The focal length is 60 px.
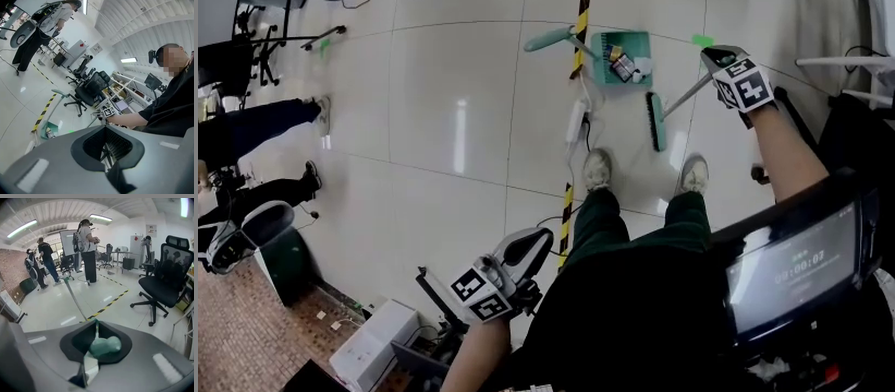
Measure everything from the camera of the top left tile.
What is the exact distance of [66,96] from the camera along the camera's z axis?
0.42 m

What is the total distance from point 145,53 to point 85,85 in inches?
104.06

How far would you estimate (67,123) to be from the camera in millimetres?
1010

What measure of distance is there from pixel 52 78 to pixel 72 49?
2.05 m

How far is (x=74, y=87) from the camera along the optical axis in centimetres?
230.5

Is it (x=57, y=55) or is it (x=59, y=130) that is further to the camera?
(x=57, y=55)

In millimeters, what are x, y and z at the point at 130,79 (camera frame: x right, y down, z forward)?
(1362, -738, 2209)

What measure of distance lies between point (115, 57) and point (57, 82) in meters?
3.60

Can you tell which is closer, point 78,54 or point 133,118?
point 133,118

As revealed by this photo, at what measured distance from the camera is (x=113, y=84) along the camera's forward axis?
298.7 centimetres

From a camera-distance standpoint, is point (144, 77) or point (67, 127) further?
point (144, 77)

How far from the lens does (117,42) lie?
2.36 metres

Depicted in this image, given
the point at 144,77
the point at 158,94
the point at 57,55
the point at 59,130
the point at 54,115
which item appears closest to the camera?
the point at 59,130

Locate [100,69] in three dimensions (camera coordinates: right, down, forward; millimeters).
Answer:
(177, -1729, 3566)

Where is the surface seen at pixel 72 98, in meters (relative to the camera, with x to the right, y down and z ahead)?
(-0.706, 0.035, 1.702)

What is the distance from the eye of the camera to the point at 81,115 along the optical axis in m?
1.47

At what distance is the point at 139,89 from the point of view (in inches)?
88.44

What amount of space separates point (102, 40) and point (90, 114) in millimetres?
3978

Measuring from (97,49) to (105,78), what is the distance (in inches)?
103.82

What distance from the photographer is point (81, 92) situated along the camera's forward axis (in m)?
1.29

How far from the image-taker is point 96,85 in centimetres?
162.2

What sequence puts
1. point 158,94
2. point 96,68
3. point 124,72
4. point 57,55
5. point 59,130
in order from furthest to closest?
point 124,72 > point 96,68 > point 57,55 > point 158,94 > point 59,130

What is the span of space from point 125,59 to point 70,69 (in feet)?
10.01
